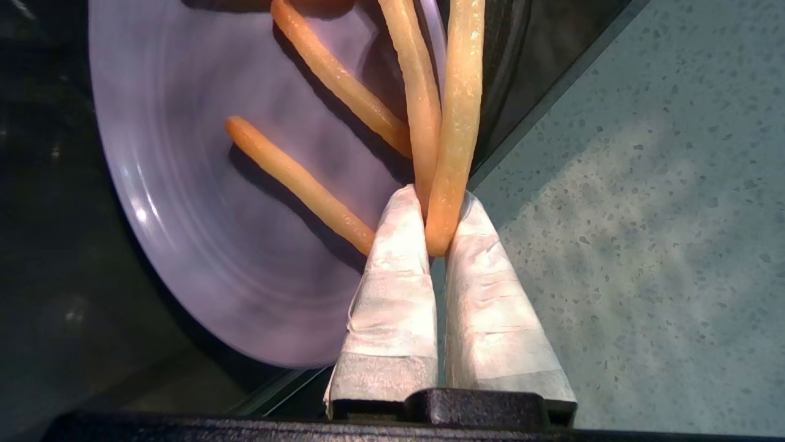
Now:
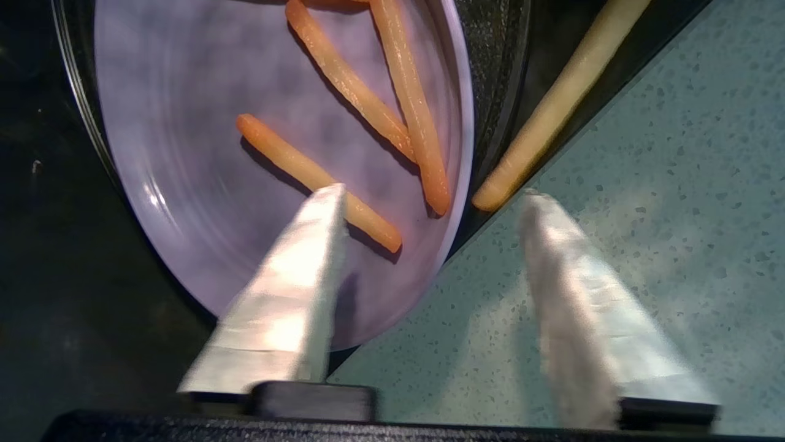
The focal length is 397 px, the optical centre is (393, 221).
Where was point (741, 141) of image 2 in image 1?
[731, 75]
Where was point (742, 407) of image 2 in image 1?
[733, 330]
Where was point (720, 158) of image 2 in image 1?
[711, 93]
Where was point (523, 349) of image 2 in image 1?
[528, 291]
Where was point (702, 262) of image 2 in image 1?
[695, 193]
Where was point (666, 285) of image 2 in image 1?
[662, 218]
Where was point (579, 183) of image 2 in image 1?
[581, 125]
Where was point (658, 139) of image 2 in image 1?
[654, 79]
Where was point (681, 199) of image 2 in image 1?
[675, 135]
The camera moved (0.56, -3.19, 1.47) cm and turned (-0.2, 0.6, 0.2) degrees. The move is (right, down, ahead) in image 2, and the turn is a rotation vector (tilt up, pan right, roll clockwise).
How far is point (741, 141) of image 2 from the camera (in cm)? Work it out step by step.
Same point in image 1: (731, 75)
Lens distortion: small
Corrected for the turn = (731, 75) rotated by (0.2, -0.6, -0.2) degrees = (724, 74)
Shift in y = 74 − 141 = -67 px
Pixels from centre = 74 − 221 = -147 px
Depth = (focal length × move down − pixels from centre × move ahead) ÷ shift = (397 × (-3.19) − (-147) × 1.47) ÷ (-67) = (-1266.43 − (-216.09)) ÷ (-67) = -1050.34 ÷ (-67) = 15.7 cm
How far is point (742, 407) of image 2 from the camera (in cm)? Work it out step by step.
Same point in image 1: (733, 330)
Lens distortion: small
Corrected for the turn = (733, 330) rotated by (0.2, -0.6, -0.2) degrees = (726, 326)
Shift in y = 326 − 407 = -81 px
Pixels from centre = 326 − 221 = 105 px
Depth = (focal length × move down − pixels from centre × move ahead) ÷ shift = (397 × (-3.19) − 105 × 1.47) ÷ (-81) = (-1266.43 − 154.35) ÷ (-81) = -1420.78 ÷ (-81) = 17.5 cm
